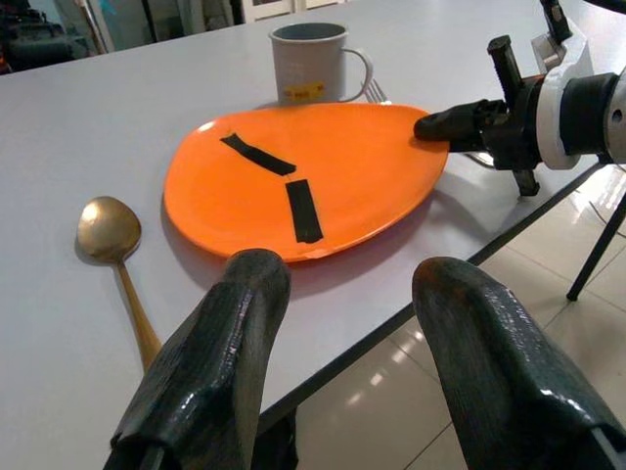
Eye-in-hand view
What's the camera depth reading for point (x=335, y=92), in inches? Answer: 16.7 inches.
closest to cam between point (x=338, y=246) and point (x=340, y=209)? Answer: Point (x=338, y=246).
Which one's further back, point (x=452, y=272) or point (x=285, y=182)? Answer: Point (x=285, y=182).
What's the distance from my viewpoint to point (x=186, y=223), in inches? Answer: 10.9 inches.
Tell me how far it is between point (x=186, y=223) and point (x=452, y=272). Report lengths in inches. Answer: 8.9 inches.
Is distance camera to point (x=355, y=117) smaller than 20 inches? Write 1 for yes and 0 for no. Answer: 1
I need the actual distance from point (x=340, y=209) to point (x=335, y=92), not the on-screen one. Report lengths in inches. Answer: 7.4 inches.
